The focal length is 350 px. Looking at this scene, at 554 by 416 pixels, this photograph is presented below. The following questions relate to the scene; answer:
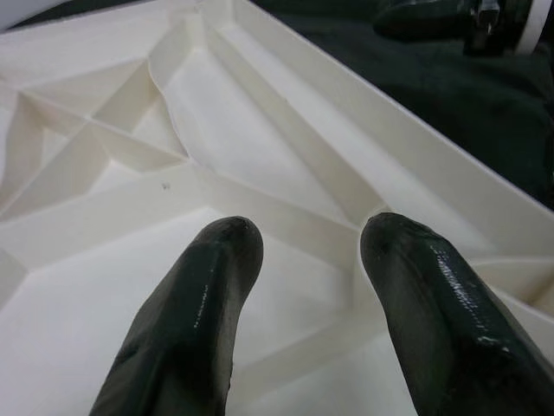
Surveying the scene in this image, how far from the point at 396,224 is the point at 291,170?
5.02 inches

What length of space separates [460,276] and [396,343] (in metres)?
0.024

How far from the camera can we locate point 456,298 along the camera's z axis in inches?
2.42

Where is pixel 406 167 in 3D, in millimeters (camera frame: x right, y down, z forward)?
(70, -22, 194)

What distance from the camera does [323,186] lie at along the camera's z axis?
0.198m

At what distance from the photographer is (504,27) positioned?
22.5cm

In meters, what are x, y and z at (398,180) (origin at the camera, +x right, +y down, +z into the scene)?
(0.064, -0.014, 0.188)

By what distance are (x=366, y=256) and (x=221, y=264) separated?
0.044 metres

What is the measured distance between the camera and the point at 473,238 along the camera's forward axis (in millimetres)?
163

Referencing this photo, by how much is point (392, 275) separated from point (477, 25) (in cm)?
22.5

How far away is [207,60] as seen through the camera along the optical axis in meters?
0.299

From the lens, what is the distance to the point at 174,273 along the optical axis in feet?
0.223

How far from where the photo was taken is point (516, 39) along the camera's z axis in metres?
0.226

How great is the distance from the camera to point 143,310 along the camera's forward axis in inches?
2.57

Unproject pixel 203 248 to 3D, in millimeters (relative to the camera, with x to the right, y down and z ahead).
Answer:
(-16, 9, 74)

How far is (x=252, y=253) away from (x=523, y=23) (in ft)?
0.794

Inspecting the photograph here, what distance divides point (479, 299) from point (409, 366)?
22mm

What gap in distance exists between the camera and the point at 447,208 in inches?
6.75
